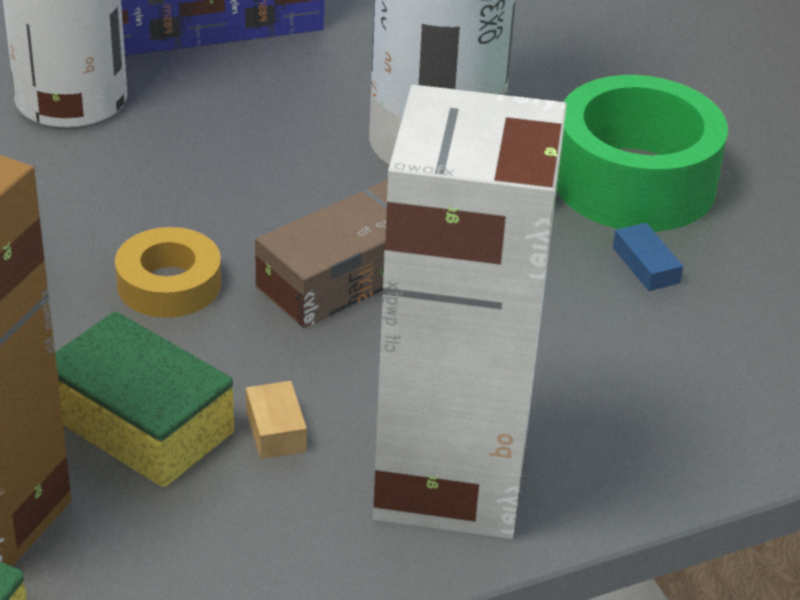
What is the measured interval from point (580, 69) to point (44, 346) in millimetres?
538

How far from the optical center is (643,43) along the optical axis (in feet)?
4.164

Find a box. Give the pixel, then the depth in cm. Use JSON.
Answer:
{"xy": [462, 305], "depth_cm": 80.2}

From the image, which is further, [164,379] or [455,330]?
[164,379]

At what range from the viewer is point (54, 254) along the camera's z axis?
1.056 m

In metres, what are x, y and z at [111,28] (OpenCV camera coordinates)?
(-0.184, -0.173, 1.127)

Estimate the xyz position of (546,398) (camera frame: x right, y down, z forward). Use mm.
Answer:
(81, 54, 976)

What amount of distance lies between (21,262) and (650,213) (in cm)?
44.4

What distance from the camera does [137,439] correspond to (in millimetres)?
901

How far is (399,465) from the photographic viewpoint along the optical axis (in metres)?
0.872

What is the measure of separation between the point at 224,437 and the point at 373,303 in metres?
0.142

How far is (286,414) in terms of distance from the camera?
93.3 cm

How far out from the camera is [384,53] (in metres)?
1.096

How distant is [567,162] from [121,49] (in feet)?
0.984

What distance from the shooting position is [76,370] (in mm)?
920

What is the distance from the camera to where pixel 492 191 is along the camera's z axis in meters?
0.759

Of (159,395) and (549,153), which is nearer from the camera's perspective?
(549,153)

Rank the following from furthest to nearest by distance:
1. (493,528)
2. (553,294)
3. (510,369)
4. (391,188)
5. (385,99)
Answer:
(385,99), (553,294), (493,528), (510,369), (391,188)
